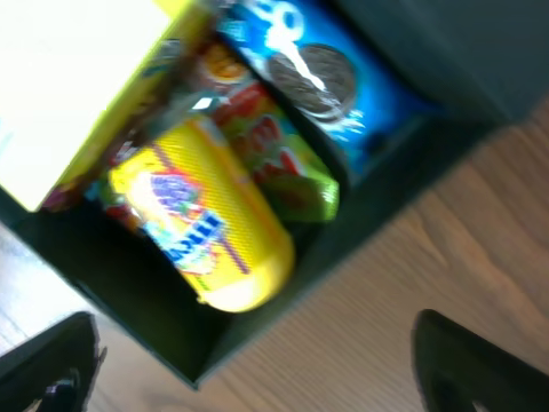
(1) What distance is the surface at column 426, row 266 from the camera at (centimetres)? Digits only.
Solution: 24.1
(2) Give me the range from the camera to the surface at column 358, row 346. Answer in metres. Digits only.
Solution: 0.259
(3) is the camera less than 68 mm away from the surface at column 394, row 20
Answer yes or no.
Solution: No
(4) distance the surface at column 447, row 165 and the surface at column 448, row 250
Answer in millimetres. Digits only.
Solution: 108
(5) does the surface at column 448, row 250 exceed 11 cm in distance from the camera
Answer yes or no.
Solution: Yes
